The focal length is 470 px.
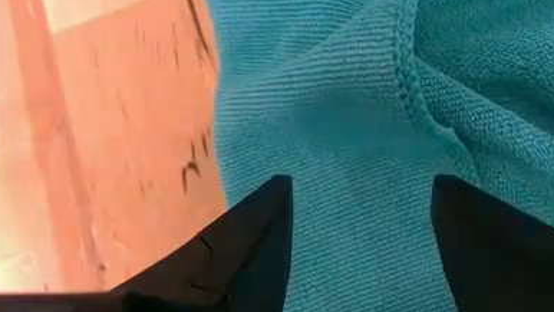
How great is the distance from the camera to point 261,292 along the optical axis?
0.075 meters

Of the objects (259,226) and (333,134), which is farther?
(333,134)

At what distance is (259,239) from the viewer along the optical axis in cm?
7.4

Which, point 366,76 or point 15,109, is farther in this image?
point 15,109

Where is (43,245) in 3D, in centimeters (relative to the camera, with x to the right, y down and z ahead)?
(-6.9, 2.6, 14.9)

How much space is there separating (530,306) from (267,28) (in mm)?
91

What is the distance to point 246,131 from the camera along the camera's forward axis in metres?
0.126

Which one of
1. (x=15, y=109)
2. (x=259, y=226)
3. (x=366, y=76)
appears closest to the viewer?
(x=259, y=226)

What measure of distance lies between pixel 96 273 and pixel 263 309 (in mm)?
85

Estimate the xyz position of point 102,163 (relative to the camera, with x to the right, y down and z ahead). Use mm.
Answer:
(-51, 2, 144)

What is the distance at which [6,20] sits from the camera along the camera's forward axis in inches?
6.01

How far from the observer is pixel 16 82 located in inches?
5.97

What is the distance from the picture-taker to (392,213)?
11.8 cm

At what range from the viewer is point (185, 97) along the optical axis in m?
0.137

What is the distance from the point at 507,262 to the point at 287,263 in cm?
4.3

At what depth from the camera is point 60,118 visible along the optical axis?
148 millimetres

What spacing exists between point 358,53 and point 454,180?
0.037 meters

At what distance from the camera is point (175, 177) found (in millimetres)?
138

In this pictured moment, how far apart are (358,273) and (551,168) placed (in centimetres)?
5.5

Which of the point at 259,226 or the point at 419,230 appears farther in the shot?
the point at 419,230

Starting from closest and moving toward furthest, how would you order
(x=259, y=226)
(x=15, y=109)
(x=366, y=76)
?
(x=259, y=226) < (x=366, y=76) < (x=15, y=109)

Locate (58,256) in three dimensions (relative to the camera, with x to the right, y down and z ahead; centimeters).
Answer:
(-6.4, 2.9, 14.8)
